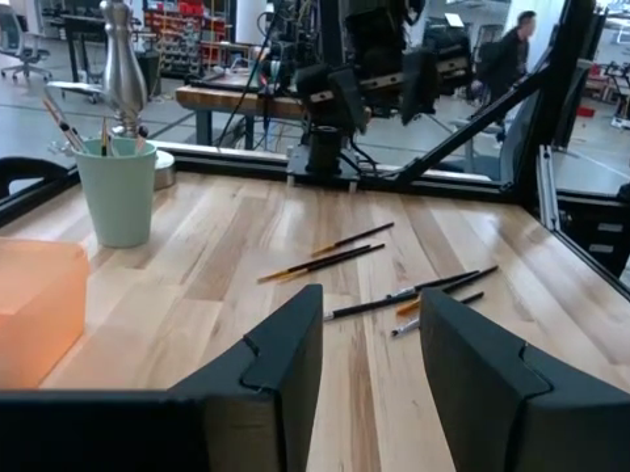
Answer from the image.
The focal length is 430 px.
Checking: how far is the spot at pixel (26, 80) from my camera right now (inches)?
186.4 in.
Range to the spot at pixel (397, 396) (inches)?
12.5 in.
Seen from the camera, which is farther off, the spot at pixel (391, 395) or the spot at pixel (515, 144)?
The spot at pixel (515, 144).
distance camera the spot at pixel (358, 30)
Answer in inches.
17.3 in.
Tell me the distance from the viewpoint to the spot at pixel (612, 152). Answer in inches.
144.4 in.
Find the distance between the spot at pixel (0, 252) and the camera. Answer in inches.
13.8 in.
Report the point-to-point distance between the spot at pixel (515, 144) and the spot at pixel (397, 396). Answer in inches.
24.1 in.
